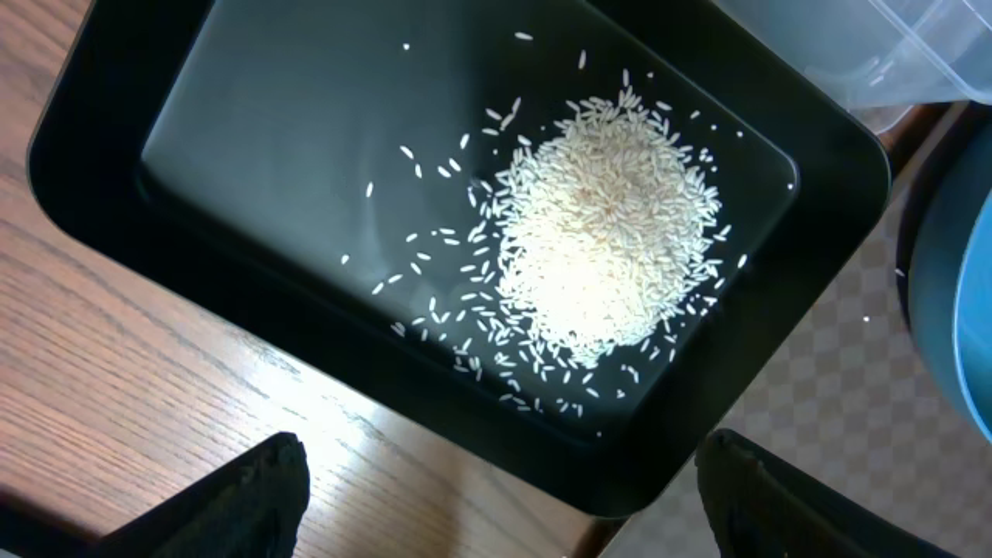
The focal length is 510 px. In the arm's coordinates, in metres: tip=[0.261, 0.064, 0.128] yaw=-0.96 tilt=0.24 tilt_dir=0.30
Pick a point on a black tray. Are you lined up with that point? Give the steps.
Black tray: pixel (214, 199)
Going straight down, the gripper lands at: (475, 288)
Offset right in the image: about -0.110 m
Offset up in the image: about 0.039 m
Image right, in the arm's axes = (cos(yaw), sin(yaw)) = (cos(-0.96), sin(-0.96)) = (0.574, -0.819)
Image up, in the arm's axes = (-sin(yaw), cos(yaw)) = (0.819, 0.574)
Move = offset right * image right + offset up * image up = -0.110 * (0.574, -0.819) + 0.039 * (0.819, 0.574) = (-0.031, 0.112) m
Goal = tip + move = (0.261, 0.064) + (-0.031, 0.112) = (0.230, 0.176) m
Length of the move = sqrt((-0.031)^2 + 0.112^2) = 0.116 m
Lined up (within 0.02 m)? 0.116 >= 0.02, so no
